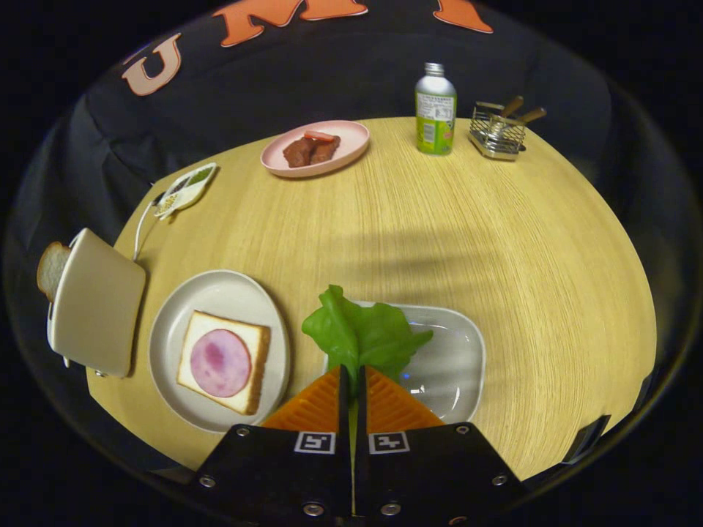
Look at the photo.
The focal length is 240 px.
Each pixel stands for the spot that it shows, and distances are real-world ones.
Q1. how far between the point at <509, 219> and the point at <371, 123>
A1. around 15.4 in

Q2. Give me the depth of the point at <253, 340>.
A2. around 7.7 in

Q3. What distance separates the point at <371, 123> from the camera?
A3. around 17.7 in

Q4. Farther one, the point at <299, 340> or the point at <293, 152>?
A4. the point at <293, 152>

